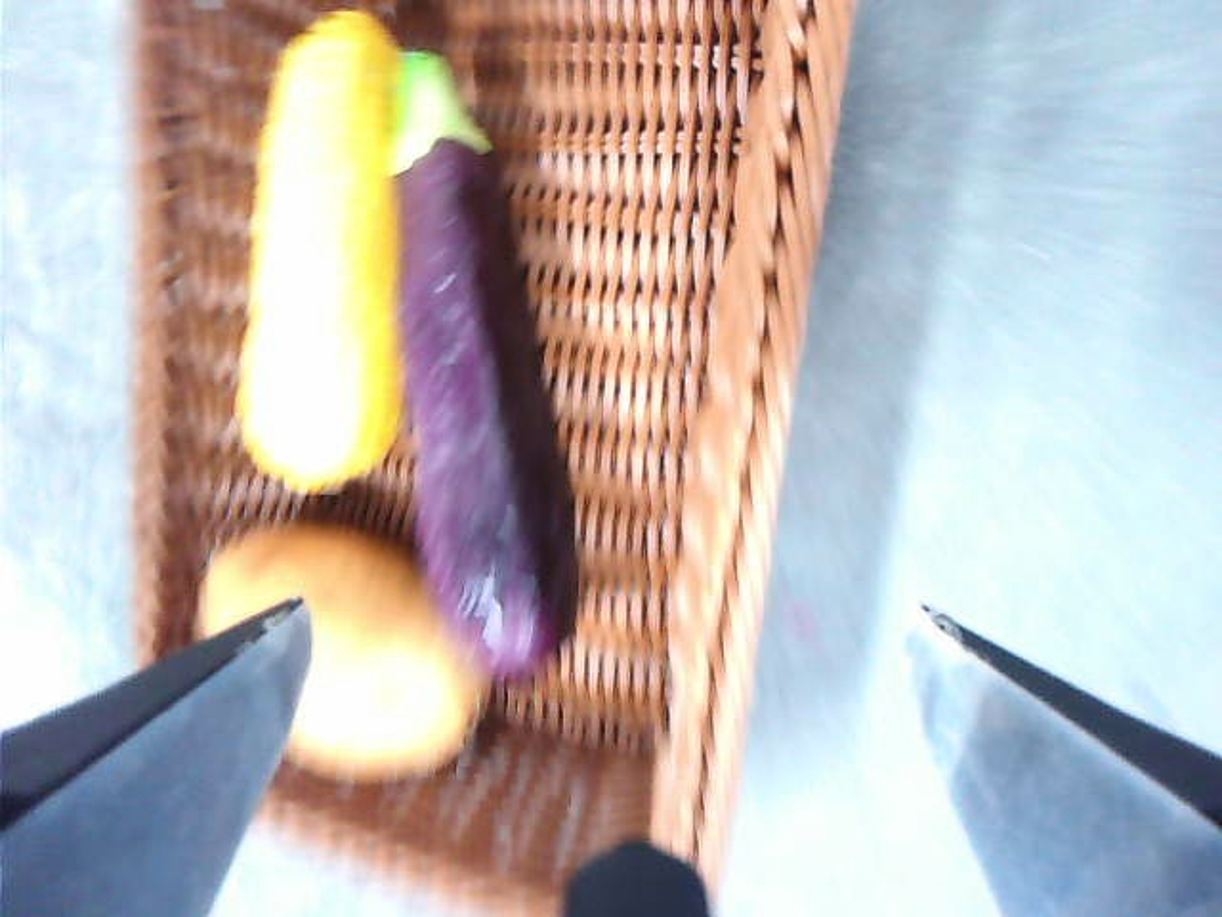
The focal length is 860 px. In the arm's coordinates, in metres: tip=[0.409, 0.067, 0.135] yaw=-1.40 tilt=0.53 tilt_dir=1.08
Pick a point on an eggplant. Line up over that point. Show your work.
Eggplant: pixel (493, 495)
Going straight down, the gripper lands at: (739, 561)
Error right in the image ~ -0.068 m
Error up in the image ~ 0.010 m
Image right, in the arm's axes = (cos(yaw), sin(yaw)) = (cos(-1.40), sin(-1.40)) = (0.170, -0.985)
Image up, in the arm's axes = (-sin(yaw), cos(yaw)) = (0.985, 0.170)
Move = error right * image right + error up * image up = -0.068 * (0.170, -0.985) + 0.010 * (0.985, 0.170) = (-0.002, 0.069) m
Goal = tip + move = (0.409, 0.067) + (-0.002, 0.069) = (0.407, 0.136) m
Distance to move = sqrt((-0.002)**2 + 0.069**2) = 0.069 m
Already lined up (within 0.02 m)? 0.069 >= 0.02, so no
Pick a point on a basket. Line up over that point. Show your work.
Basket: pixel (663, 128)
Going straight down, the gripper lands at: (739, 561)
Error right in the image ~ -0.036 m
Error up in the image ~ 0.109 m
Image right, in the arm's axes = (cos(yaw), sin(yaw)) = (cos(-1.40), sin(-1.40)) = (0.170, -0.985)
Image up, in the arm's axes = (-sin(yaw), cos(yaw)) = (0.985, 0.170)
Move = error right * image right + error up * image up = -0.036 * (0.170, -0.985) + 0.109 * (0.985, 0.170) = (0.101, 0.054) m
Goal = tip + move = (0.409, 0.067) + (0.101, 0.054) = (0.510, 0.121) m
Distance to move = sqrt(0.101**2 + 0.054**2) = 0.115 m
Already lined up (within 0.02 m)? 0.115 >= 0.02, so no
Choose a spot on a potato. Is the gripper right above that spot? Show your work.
Potato: pixel (392, 696)
Going straight down, the gripper lands at: (739, 561)
Error right in the image ~ -0.102 m
Error up in the image ~ -0.047 m
Image right, in the arm's axes = (cos(yaw), sin(yaw)) = (cos(-1.40), sin(-1.40)) = (0.170, -0.985)
Image up, in the arm's axes = (-sin(yaw), cos(yaw)) = (0.985, 0.170)
Move = error right * image right + error up * image up = -0.102 * (0.170, -0.985) + (-0.047) * (0.985, 0.170) = (-0.064, 0.092) m
Goal = tip + move = (0.409, 0.067) + (-0.064, 0.092) = (0.345, 0.159) m
Distance to move = sqrt((-0.064)**2 + 0.092**2) = 0.112 m
Lined up (within 0.02 m)? 0.112 >= 0.02, so no
